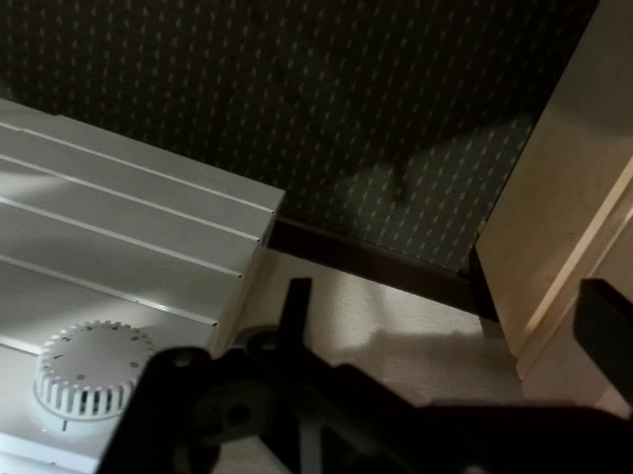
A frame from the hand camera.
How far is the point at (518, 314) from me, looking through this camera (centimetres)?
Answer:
51.0 centimetres
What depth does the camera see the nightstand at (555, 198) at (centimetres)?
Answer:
50.8 centimetres
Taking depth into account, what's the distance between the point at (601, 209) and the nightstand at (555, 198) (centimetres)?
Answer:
9.6 centimetres
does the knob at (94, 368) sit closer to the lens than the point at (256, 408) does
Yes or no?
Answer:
no
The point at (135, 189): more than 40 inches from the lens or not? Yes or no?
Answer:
no
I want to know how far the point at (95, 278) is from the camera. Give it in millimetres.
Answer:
408 millimetres
